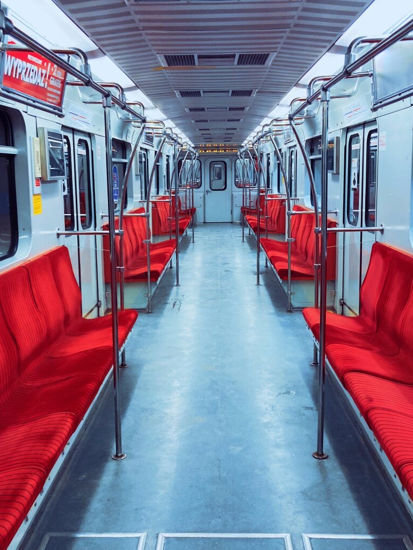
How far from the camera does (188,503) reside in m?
2.64

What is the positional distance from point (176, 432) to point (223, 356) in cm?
150

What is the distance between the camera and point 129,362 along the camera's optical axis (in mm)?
4669

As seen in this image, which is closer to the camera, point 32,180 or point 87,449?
point 87,449

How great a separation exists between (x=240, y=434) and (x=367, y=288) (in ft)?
5.82

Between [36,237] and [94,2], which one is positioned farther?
[36,237]

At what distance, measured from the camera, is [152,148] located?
1149 centimetres

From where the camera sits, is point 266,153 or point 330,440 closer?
point 330,440

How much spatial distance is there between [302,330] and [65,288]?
97.9 inches

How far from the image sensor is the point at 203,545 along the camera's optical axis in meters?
2.32

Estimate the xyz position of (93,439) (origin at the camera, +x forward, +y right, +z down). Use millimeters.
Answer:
(3327, -677, 986)

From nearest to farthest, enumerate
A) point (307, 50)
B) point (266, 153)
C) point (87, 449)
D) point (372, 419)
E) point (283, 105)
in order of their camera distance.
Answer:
point (372, 419) < point (87, 449) < point (307, 50) < point (283, 105) < point (266, 153)

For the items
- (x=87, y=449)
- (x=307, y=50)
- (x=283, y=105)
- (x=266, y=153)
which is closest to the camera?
(x=87, y=449)

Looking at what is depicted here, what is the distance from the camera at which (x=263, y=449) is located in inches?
125

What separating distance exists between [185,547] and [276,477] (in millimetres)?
729

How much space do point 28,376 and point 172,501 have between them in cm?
118

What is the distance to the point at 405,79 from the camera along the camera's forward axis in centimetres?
338

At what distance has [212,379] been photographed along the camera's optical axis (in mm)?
4311

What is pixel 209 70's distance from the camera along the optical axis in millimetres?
4591

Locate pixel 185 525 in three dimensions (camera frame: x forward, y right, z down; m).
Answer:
(2.47, -0.10, 1.11)

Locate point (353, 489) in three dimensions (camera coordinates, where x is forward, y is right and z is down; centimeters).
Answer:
(276, 73, 106)

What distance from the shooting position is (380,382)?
307 cm

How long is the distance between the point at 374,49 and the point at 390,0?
1.37 meters
